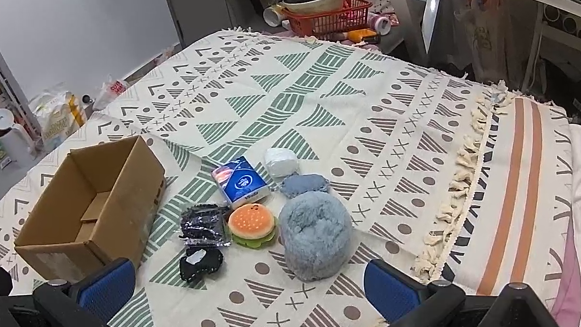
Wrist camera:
If the robot kept only the left half of the image, would the box at (95, 179) still be visible? Yes.
In a left-to-right mirrored copy of this picture, which half holds the box at (95, 179): left or right? Right.
